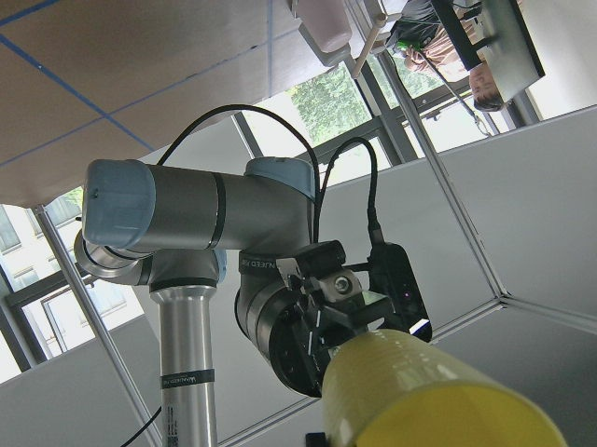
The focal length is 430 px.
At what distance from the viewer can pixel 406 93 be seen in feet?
4.442

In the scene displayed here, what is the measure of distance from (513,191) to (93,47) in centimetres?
217.0

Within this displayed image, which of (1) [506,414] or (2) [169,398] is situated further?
(2) [169,398]

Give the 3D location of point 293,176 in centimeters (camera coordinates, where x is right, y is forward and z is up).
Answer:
(-0.6, 47.4, 5.4)

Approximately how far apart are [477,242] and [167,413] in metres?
1.102

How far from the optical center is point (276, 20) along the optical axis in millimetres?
896

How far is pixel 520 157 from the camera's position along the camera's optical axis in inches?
89.26

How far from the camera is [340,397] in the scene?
0.610ft

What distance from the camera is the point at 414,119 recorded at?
136.8 cm

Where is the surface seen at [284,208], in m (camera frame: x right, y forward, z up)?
(-0.016, 0.457, 0.019)

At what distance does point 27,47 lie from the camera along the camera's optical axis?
2.014 ft

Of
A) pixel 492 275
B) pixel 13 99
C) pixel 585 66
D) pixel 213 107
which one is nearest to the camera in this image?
pixel 13 99

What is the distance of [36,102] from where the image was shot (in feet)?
2.512

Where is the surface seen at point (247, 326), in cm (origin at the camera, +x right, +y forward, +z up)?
(-4.9, 41.6, -9.6)

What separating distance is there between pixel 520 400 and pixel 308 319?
139 millimetres

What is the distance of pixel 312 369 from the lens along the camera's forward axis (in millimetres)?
339

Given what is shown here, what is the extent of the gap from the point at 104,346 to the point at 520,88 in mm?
1334

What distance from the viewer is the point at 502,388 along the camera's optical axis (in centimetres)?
17.8

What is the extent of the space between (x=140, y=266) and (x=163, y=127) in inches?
23.77

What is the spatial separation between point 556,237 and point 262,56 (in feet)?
6.710

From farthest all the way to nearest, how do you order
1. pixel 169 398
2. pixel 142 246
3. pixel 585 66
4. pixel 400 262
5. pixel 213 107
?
pixel 585 66, pixel 213 107, pixel 169 398, pixel 142 246, pixel 400 262

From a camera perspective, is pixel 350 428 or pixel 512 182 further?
pixel 512 182

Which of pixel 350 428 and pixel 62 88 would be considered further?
pixel 62 88
